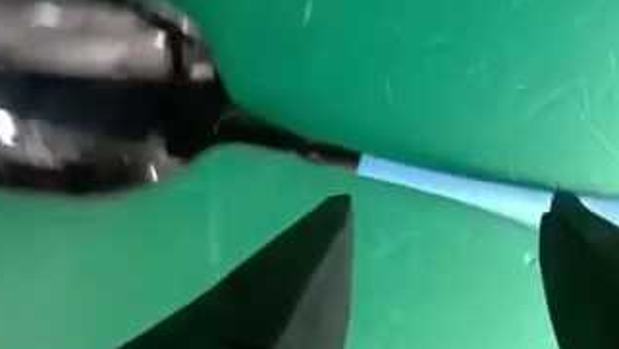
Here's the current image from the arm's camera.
**What is the depth value of point [51, 186]? Report lengths in cm.**
12.4 centimetres

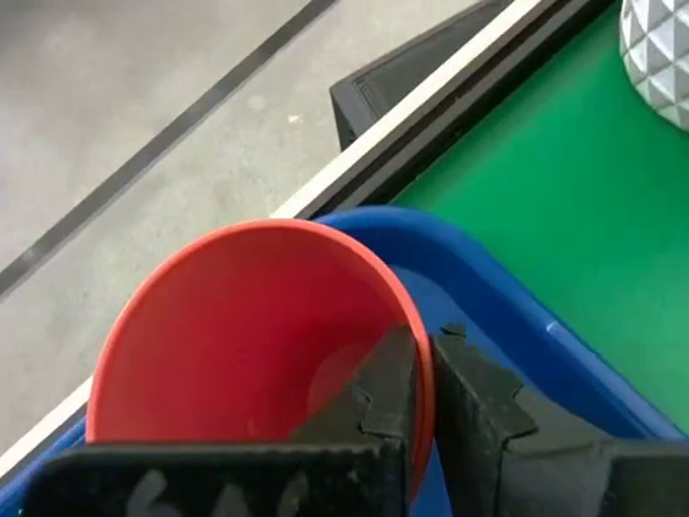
**What is the depth value of point [157, 92]? Report lengths in cm.**
168.5 centimetres

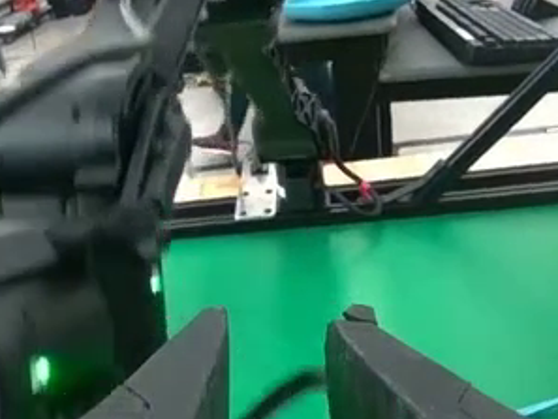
**What is the depth value of point [61, 188]? Report lengths in cm.**
22.6 centimetres

